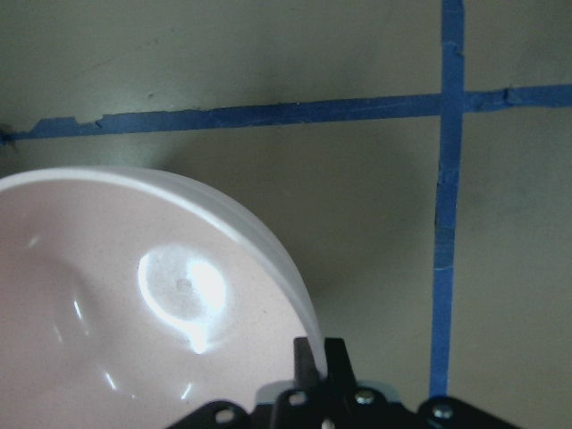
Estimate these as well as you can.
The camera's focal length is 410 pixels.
[request] How far away does the point at x=502, y=366 sit from the point where this was shot?
[reply] About 22.8 centimeters.
[request] Q: distance between the point at x=299, y=214 and the point at x=407, y=149?
[reply] 6.3 centimeters or so.
[request] What is the distance between the camera and the point at x=299, y=214?
[reply] The depth is 21.5 centimeters.
[request] Which one's nearer, the point at x=483, y=34 or the point at x=112, y=344?
[reply] The point at x=483, y=34, by the look of it.
[request] How far does the point at x=57, y=247 lie from the point of view of this shot?
[reply] Somewhere near 18.6 centimeters.
[request] Along the viewing direction, how far away is the point at x=407, y=149?
[reply] It's roughly 19.9 centimeters from the lens.
[request] Estimate how far the point at x=57, y=247 lies from the point at x=483, y=34 in the physical scene.
[reply] About 21.2 centimeters.
